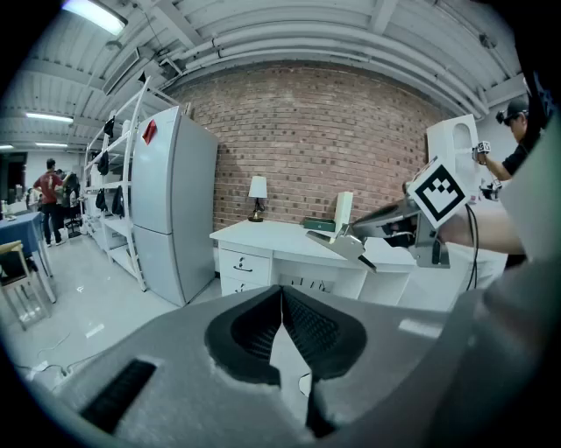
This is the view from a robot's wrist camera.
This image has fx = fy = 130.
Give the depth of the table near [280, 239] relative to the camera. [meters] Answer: 0.776 m
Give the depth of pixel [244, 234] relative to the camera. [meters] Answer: 0.781 m
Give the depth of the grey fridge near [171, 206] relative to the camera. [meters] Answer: 0.730 m
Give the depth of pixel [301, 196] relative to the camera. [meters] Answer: 1.154 m
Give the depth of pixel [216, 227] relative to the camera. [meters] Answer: 1.331 m
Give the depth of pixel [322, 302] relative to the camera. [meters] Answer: 0.077 m
